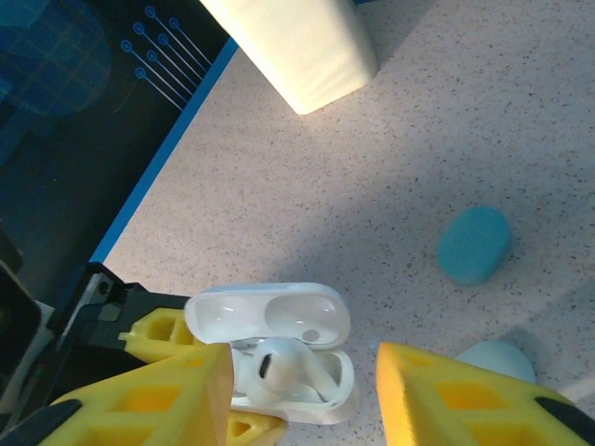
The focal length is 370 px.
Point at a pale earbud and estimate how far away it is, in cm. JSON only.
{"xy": [265, 375], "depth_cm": 11.3}
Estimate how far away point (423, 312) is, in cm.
28.1
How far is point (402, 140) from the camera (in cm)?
36.7
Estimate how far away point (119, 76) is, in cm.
59.0
